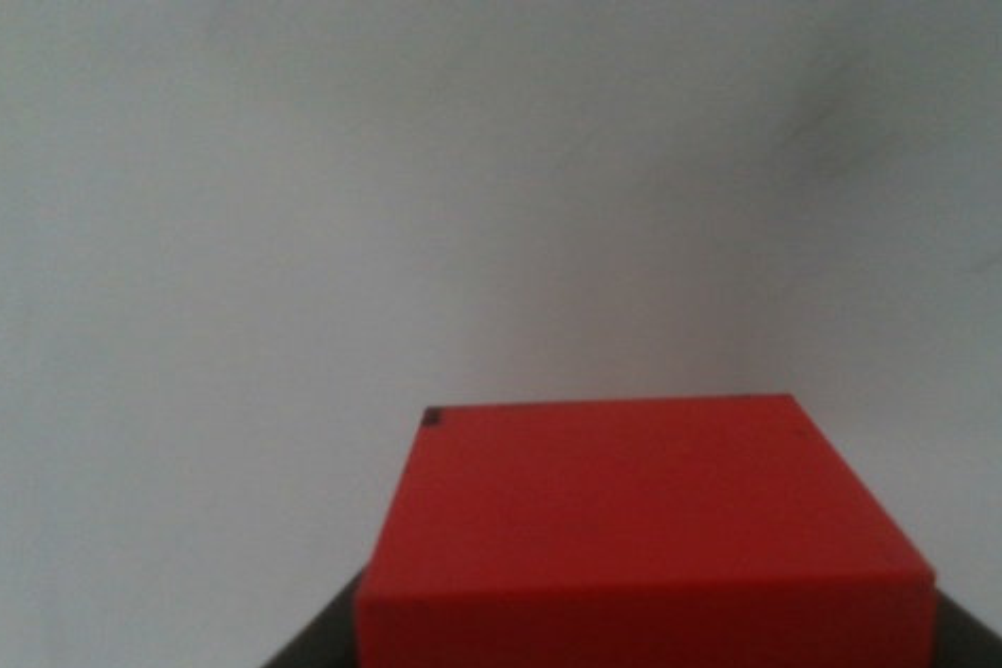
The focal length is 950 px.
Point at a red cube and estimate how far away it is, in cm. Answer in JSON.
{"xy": [641, 559], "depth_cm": 9.9}
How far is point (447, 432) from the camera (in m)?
0.135
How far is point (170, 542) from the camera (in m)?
0.170
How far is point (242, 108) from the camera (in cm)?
15.3
